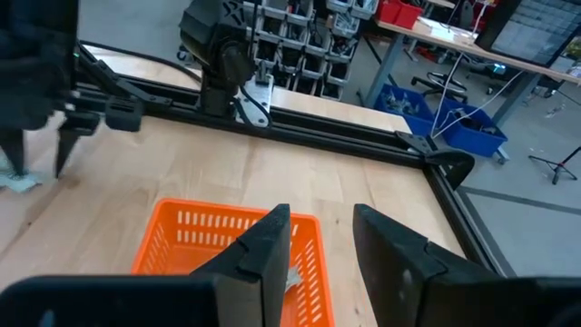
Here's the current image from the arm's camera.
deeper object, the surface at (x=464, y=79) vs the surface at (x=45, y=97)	The surface at (x=464, y=79).
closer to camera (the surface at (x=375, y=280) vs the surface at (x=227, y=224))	The surface at (x=375, y=280).
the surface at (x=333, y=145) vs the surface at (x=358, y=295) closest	The surface at (x=358, y=295).
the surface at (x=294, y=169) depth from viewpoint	0.43 m.
